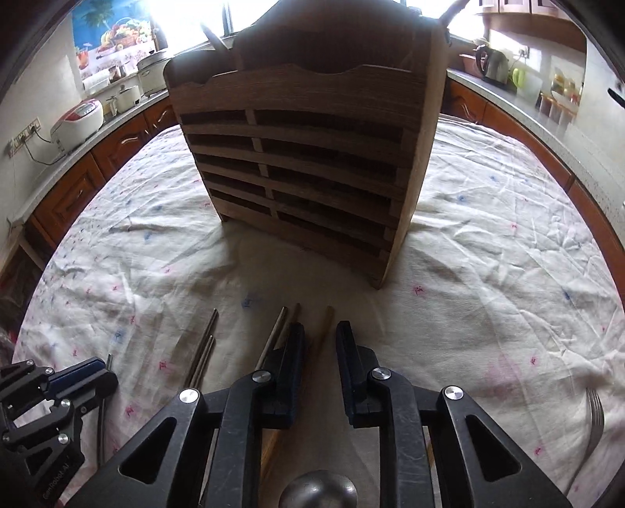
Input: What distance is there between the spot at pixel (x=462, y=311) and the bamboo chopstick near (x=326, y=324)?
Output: 3.3 inches.
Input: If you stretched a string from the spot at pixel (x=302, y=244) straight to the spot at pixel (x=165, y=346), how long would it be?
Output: 4.3 inches.
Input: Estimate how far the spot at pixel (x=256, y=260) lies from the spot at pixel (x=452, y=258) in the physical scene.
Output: 5.3 inches.
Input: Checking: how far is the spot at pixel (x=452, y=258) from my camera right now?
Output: 5.8 inches.
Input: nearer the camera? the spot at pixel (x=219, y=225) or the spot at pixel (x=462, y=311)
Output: The spot at pixel (x=462, y=311).
